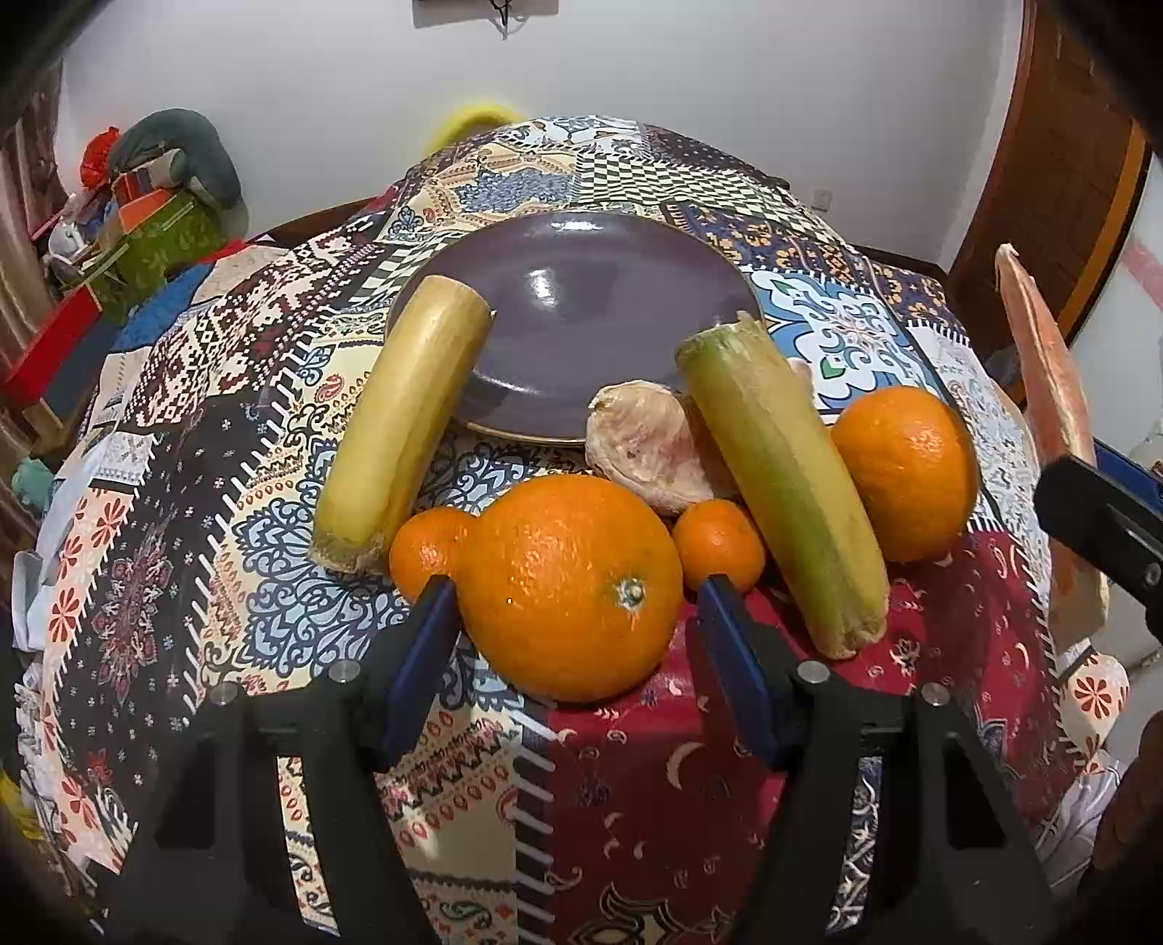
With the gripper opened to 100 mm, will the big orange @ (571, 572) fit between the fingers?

yes

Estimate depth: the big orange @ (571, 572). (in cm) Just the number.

9.8

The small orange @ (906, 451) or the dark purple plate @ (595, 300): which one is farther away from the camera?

dark purple plate

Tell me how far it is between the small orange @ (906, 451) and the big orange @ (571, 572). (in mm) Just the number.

114

